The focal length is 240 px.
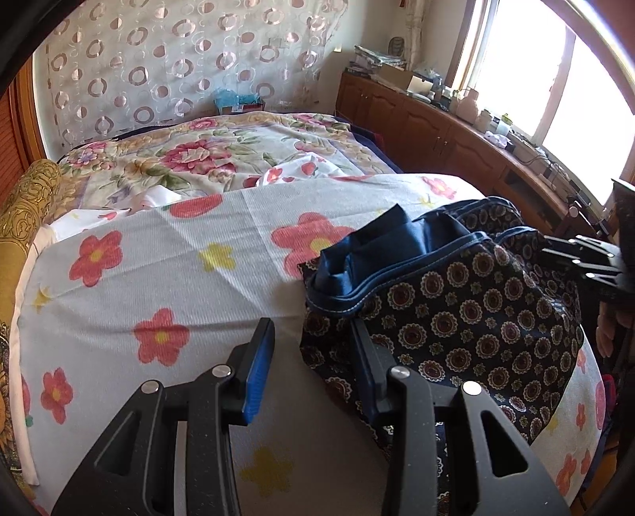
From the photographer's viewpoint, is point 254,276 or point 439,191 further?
point 439,191

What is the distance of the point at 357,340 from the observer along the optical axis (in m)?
0.10

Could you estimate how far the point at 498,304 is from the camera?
11.3cm

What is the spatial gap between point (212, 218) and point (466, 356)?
0.19 meters

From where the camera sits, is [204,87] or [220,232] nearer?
[220,232]

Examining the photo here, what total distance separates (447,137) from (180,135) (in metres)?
1.29

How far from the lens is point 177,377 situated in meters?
0.10

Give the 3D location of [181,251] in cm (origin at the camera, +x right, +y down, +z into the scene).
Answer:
(-8.6, -1.0, 14.5)

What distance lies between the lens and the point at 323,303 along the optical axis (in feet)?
0.37

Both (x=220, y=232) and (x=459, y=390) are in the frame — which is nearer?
(x=459, y=390)

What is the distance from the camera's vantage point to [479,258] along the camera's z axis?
4.64 inches

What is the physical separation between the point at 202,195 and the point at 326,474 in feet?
2.07

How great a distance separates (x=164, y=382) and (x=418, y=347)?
13.2 centimetres

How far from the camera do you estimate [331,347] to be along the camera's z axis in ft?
0.38

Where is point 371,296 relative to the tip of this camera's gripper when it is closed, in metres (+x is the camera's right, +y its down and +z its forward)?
(0.031, -0.020, -0.011)

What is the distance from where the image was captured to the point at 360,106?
1497 mm

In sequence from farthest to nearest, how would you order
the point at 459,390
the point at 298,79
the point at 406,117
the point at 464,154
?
the point at 298,79, the point at 406,117, the point at 464,154, the point at 459,390

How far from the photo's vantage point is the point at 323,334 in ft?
0.38

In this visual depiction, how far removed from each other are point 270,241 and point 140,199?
0.50 meters

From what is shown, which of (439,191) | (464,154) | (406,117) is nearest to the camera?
(439,191)

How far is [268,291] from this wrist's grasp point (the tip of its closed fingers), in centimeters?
3.3

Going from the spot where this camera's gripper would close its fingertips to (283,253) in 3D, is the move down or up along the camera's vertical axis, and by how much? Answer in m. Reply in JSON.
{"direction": "up", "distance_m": 0.043}

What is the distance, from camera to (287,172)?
0.62m

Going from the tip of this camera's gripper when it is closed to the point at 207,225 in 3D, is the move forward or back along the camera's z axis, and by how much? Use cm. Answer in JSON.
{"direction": "forward", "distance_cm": 3.3}

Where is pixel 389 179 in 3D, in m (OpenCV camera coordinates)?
(0.087, -0.095, 0.248)

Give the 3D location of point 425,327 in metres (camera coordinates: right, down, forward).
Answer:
(0.061, 0.033, 0.118)

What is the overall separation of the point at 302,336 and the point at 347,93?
2029mm
